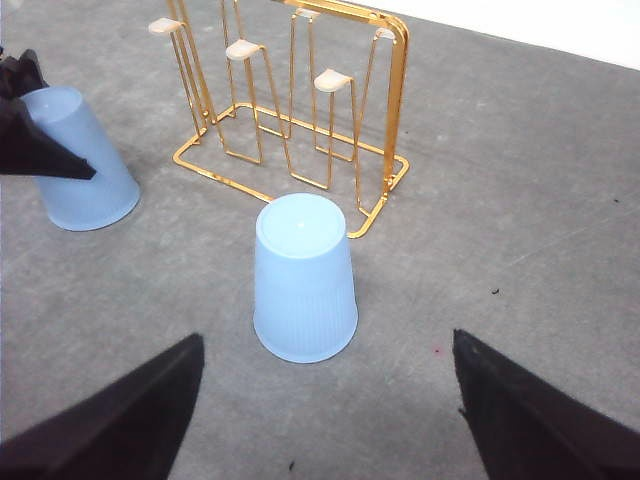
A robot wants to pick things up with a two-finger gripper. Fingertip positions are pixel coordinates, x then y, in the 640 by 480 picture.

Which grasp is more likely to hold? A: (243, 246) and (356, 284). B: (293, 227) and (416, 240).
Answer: A

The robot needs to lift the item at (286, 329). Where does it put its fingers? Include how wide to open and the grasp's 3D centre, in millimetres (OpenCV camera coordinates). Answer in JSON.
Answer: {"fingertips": [[239, 269], [365, 262]], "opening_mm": 83, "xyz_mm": [-17, 18, 296]}

